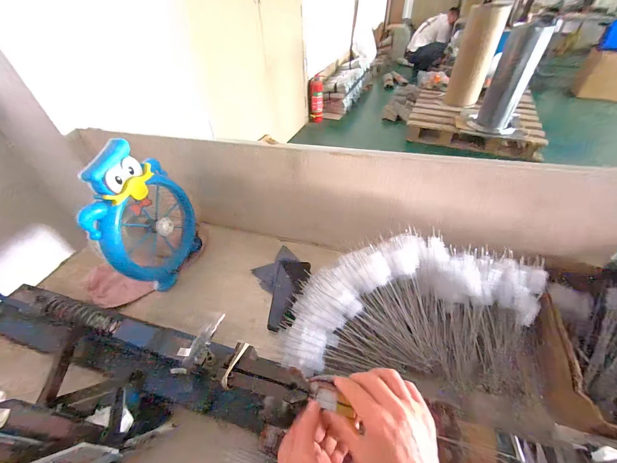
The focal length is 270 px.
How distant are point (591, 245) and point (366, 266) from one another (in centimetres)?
42.6

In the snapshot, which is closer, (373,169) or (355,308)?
(355,308)

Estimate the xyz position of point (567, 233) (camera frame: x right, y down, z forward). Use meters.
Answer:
(0.477, 0.004, 0.490)

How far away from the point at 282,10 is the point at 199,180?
80.69 inches

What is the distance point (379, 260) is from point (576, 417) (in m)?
0.35

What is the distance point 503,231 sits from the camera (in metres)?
0.52

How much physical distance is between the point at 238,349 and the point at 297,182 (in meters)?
0.38

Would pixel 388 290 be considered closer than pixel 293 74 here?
Yes

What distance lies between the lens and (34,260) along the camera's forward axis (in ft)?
3.18

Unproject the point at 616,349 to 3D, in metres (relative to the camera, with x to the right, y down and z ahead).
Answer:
(0.491, 0.187, 0.423)

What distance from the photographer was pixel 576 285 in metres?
0.49

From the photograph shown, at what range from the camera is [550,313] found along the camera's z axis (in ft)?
1.47

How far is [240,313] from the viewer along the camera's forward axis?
1.886 ft

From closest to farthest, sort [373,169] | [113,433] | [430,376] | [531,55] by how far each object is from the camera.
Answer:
[113,433], [430,376], [373,169], [531,55]

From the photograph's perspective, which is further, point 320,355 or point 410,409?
point 320,355

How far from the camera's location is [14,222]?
869mm

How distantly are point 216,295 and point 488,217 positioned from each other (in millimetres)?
601

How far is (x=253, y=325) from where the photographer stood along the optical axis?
54.9cm

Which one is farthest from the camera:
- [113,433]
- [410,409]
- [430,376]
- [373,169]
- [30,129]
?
[30,129]

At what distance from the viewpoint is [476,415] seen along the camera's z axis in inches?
16.47

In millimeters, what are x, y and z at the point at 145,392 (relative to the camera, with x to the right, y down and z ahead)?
(-255, 252, 416)

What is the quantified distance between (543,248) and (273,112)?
2.15 meters

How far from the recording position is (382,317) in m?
0.46
